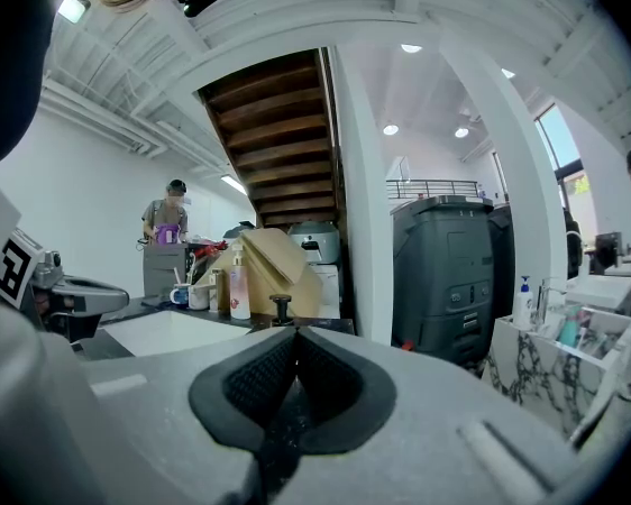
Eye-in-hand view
Input: quick check: pixel (323, 185) or the bottle at (239, 291) closer to cam? Return JSON.
Output: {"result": "bottle at (239, 291)"}
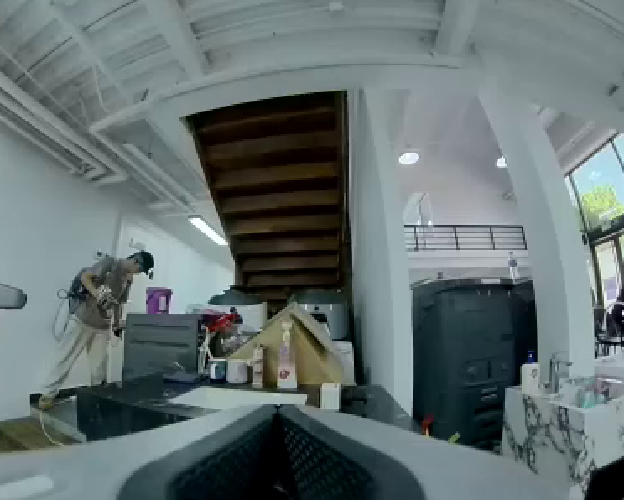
Input: quick check: pixel (393, 420) or pixel (200, 242) closer to cam? Return JSON.
Output: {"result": "pixel (393, 420)"}
